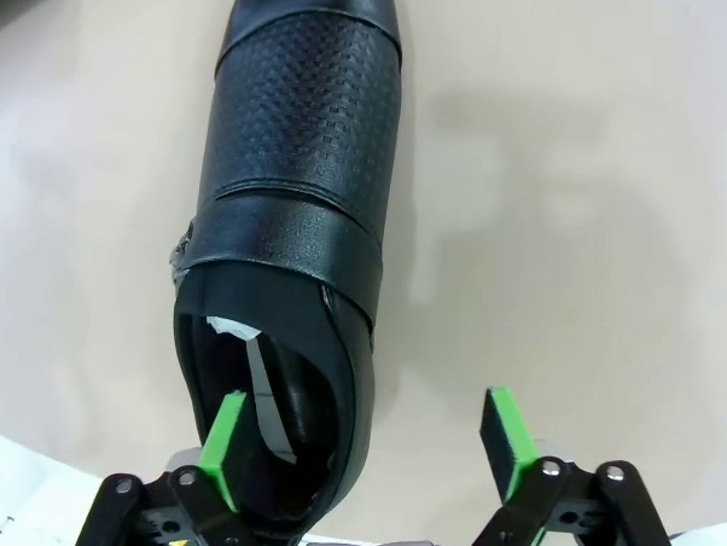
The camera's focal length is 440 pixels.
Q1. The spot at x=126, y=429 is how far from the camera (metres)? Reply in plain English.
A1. Maybe 0.285 m.

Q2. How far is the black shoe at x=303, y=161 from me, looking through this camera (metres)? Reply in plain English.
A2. Roughly 0.134 m.

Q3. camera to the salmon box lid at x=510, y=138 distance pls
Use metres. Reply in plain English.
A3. I don't see a salmon box lid.

